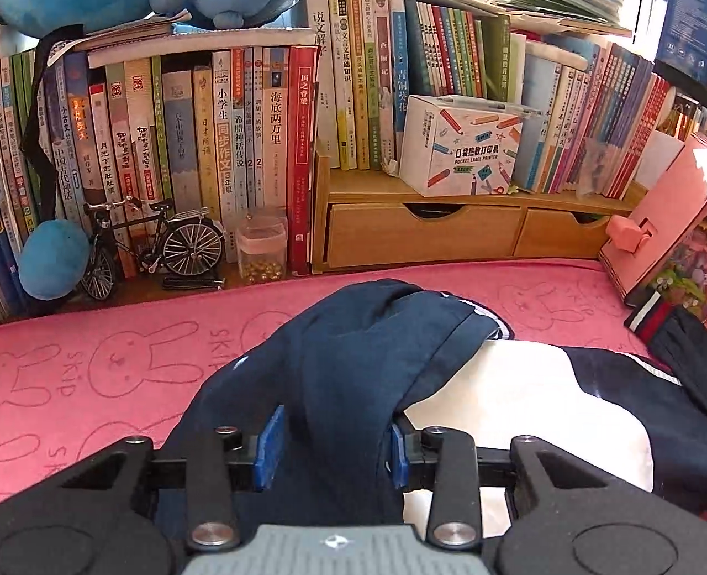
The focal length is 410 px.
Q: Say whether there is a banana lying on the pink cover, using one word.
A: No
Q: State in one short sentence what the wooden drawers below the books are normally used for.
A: They are used for storing small items.
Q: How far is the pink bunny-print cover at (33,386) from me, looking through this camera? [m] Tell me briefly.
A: 0.259 m or so.
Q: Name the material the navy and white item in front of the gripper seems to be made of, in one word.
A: Fabric
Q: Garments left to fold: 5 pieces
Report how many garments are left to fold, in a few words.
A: 5 pieces
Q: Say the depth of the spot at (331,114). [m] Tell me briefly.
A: 0.401 m or so.
